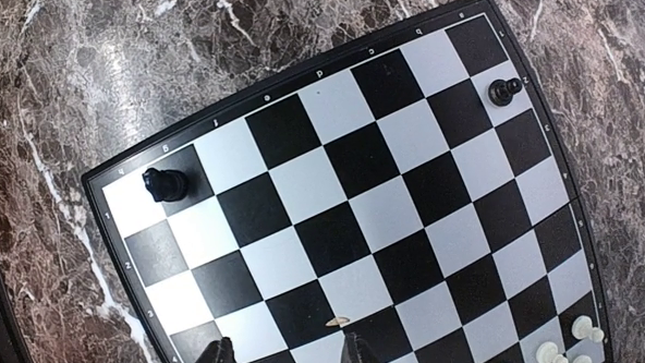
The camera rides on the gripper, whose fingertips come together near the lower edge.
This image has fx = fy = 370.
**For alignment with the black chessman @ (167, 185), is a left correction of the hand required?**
yes

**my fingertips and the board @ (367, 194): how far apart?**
114 mm

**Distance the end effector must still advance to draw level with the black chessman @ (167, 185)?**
101 mm

